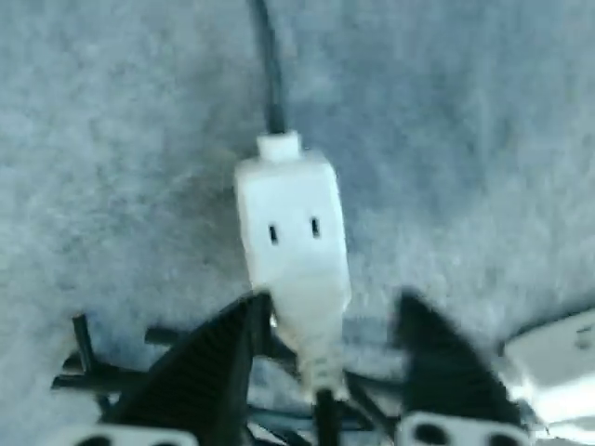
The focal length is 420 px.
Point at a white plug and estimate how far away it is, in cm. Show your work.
Location: (285, 188)
Endpoints: (249, 272), (346, 260)
Apparent span = √((346 - 249)² + (272 - 260)²) = 98 px
Physical span ≈ 3.0 cm
Depth = focal length · physical span / apparent span = 420 · 3.0 / 98 = 12.9 cm
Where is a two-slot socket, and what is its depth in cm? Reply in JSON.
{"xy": [314, 225], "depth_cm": 12.6}
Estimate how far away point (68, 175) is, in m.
0.121
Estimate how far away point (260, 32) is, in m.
0.116
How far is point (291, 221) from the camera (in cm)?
12.5
